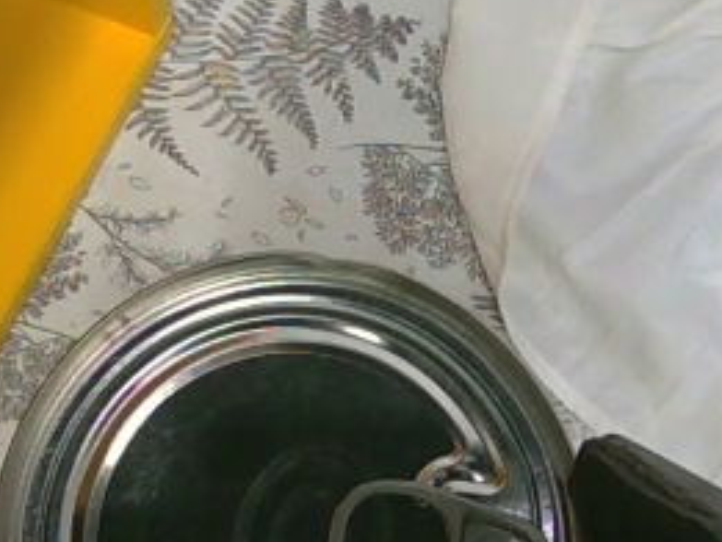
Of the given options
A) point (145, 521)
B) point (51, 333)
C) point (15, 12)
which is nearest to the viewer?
point (145, 521)

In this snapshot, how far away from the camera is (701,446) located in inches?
15.05

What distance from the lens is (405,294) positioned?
0.163 metres

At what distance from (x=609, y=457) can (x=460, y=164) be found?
0.914 feet

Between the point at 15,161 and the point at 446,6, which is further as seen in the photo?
the point at 446,6

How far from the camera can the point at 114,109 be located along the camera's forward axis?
1.329 feet

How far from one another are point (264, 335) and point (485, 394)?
34 millimetres

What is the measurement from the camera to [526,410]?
0.159 meters

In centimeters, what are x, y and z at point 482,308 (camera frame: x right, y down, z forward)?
(4.3, 1.4, 40.0)

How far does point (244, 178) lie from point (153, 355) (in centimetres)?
25.9

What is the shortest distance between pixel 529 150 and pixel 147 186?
14.3cm

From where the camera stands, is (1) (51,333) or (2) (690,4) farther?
(2) (690,4)

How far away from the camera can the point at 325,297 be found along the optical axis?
162 millimetres

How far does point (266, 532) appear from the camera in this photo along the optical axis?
15.4 cm

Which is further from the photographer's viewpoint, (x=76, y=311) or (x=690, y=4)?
(x=690, y=4)

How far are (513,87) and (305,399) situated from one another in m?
0.284

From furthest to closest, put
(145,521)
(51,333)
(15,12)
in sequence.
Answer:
(15,12) → (51,333) → (145,521)

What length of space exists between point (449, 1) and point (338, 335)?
31.1 centimetres

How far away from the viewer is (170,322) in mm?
159

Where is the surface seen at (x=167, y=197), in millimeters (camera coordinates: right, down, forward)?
(-74, -27, 407)

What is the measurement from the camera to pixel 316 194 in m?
0.412

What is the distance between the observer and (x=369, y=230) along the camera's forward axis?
16.07 inches

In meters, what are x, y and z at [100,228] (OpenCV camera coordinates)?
(-0.098, -0.016, 0.401)
